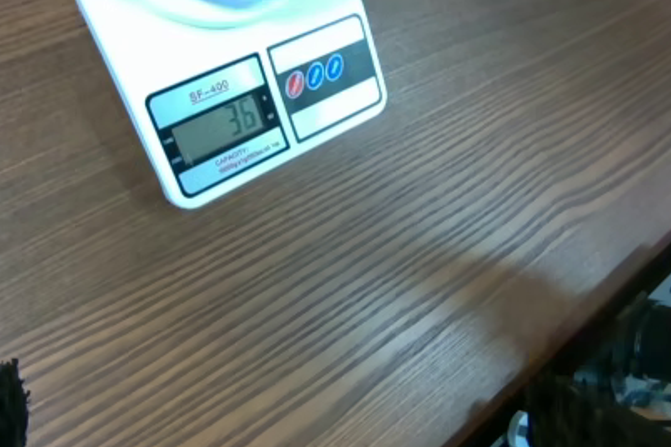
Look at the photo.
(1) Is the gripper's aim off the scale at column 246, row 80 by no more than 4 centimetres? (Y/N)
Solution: Y
